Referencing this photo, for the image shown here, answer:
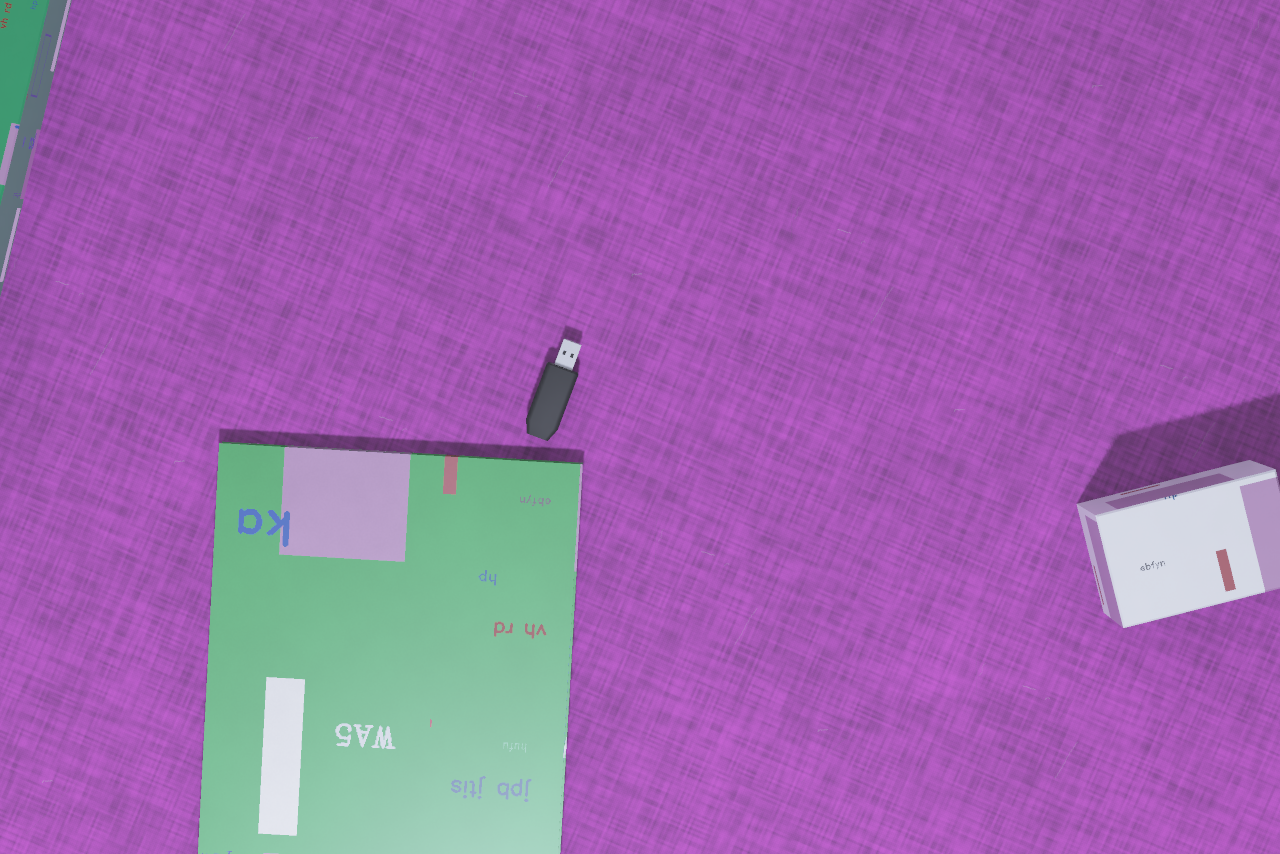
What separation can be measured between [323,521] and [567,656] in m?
0.120

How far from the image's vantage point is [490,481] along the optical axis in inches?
56.37

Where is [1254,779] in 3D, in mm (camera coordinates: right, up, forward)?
(268, -153, 1451)

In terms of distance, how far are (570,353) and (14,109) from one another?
25.5 cm

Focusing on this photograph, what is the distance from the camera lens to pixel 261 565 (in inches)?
56.45

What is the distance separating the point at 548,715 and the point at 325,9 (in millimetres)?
319

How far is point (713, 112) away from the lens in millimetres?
1435

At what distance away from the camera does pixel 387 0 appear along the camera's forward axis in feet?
4.697

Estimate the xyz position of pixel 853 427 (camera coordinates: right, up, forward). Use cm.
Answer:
(9.2, 0.0, 144.2)

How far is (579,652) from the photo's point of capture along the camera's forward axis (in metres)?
1.447

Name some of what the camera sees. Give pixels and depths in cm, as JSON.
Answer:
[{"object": "box", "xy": [1185, 542], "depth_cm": 138.4}]

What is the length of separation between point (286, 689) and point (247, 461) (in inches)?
3.93

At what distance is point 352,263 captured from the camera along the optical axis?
4.718ft

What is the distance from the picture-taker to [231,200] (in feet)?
4.713

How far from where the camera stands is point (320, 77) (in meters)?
1.434
